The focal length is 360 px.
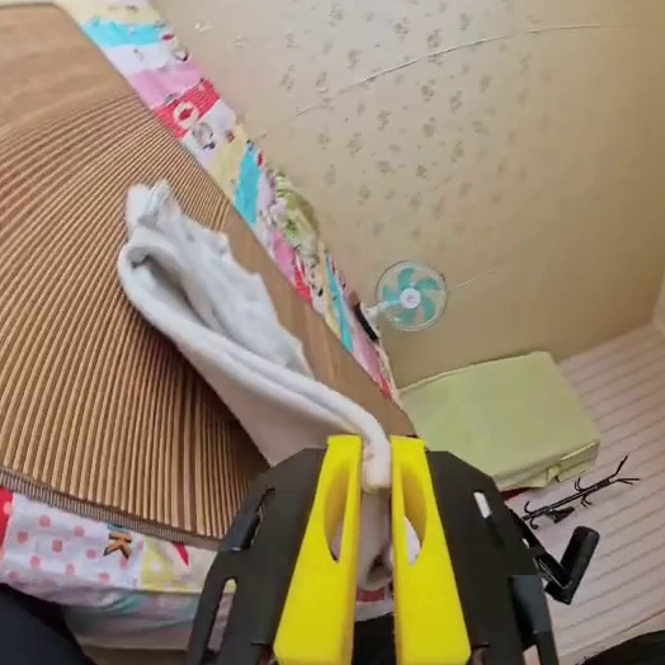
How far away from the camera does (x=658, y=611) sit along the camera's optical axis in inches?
43.51

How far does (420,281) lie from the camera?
1.75 meters

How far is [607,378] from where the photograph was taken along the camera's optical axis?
2.25m

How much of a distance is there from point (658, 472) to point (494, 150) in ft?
7.57

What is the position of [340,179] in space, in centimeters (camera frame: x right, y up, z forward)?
(2.1, 71.4, 163.9)

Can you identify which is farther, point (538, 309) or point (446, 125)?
point (538, 309)

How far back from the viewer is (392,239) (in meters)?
1.84

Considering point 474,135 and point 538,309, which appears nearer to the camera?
point 474,135

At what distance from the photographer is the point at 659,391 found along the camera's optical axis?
6.510 ft

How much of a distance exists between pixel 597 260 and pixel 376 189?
1499 mm

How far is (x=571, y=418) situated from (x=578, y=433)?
0.385 ft

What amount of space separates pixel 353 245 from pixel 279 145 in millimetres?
608

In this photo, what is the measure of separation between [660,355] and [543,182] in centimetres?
184.6

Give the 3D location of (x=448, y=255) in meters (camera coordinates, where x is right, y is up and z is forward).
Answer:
(0.614, 0.442, 1.913)

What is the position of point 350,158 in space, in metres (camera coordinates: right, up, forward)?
(0.061, 0.801, 1.586)

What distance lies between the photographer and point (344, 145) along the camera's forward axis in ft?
5.07

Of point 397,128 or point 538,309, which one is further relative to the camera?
point 538,309

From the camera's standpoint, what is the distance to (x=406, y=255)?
1.90 m

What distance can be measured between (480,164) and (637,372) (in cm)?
204.4

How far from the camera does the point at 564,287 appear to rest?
2072 mm

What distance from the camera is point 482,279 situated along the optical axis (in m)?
2.02
